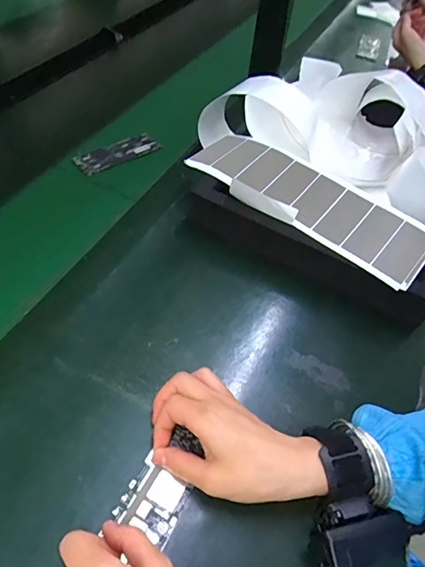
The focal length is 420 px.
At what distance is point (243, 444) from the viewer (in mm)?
309

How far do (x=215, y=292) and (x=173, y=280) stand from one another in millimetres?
48

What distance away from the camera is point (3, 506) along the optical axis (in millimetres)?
310

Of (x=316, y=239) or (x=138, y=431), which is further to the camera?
(x=316, y=239)

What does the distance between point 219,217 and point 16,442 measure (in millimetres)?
297

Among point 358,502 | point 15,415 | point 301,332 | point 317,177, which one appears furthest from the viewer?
point 317,177

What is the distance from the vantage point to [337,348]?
43.5cm

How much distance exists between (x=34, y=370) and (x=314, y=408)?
0.256 m

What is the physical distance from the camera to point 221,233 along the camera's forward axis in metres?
0.488

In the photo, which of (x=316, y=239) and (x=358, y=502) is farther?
(x=316, y=239)

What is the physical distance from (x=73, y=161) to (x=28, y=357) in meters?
0.320

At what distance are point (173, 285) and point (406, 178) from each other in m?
0.296

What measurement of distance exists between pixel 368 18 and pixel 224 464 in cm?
124.1

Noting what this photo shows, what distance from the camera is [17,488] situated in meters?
0.318

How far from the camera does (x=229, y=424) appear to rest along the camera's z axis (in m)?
0.315

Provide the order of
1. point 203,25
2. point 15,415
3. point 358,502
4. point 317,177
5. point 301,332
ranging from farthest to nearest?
1. point 203,25
2. point 317,177
3. point 301,332
4. point 15,415
5. point 358,502

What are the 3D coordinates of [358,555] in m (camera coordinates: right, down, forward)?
(0.100, 0.187, 0.290)

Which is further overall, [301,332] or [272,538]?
[301,332]

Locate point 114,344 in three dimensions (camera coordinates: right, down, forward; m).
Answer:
(-0.094, 0.059, 0.406)

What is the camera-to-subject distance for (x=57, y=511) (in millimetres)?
313

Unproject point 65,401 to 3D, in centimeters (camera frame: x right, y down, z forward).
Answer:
(-12.7, 10.2, 36.4)

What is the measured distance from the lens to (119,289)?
0.450 meters

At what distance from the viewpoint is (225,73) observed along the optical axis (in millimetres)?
789
